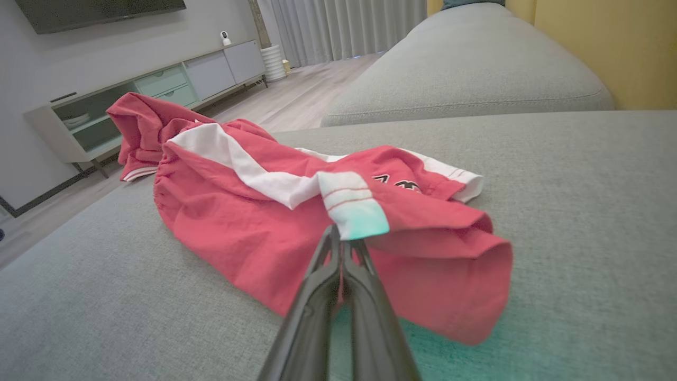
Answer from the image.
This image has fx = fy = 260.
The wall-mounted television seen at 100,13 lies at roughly 1.72 m from the camera.
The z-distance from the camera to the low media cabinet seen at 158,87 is 1.92 m.
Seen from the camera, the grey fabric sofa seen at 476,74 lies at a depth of 0.49 m.
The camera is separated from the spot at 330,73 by 2.81 m.
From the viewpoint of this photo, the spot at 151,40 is 2.13 m away.
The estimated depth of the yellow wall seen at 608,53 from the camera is 0.46 m.
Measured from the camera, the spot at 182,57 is 2.39 m away.
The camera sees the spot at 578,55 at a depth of 0.59 m.
